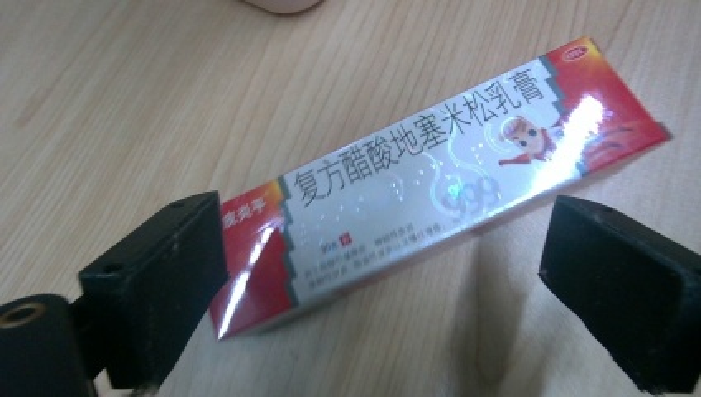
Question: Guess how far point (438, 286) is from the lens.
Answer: Roughly 12.1 centimetres from the viewpoint.

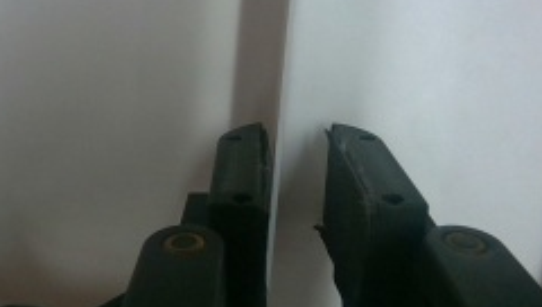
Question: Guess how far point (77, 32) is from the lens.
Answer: Roughly 11.4 centimetres from the viewpoint.

